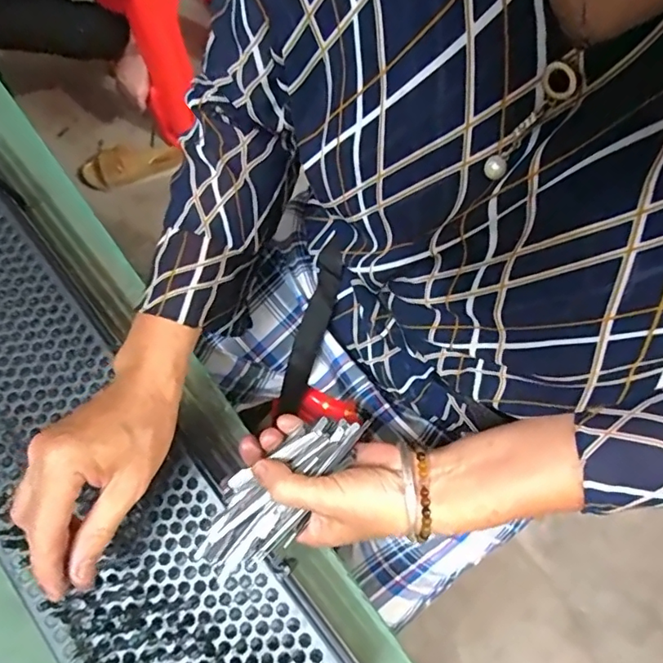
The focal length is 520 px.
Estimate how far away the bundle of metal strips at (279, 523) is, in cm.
34.9
